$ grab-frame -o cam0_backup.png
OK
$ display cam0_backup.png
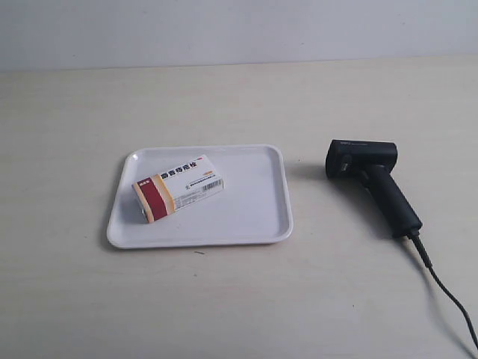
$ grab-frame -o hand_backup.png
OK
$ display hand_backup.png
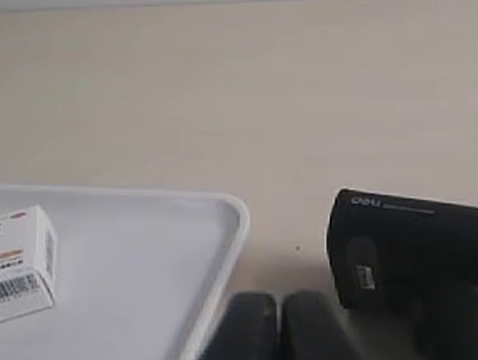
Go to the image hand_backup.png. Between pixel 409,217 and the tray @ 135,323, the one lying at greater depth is the tray @ 135,323.
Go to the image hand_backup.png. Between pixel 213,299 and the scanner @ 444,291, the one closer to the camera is the scanner @ 444,291.
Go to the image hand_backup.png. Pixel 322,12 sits 26.0 inches from the camera.
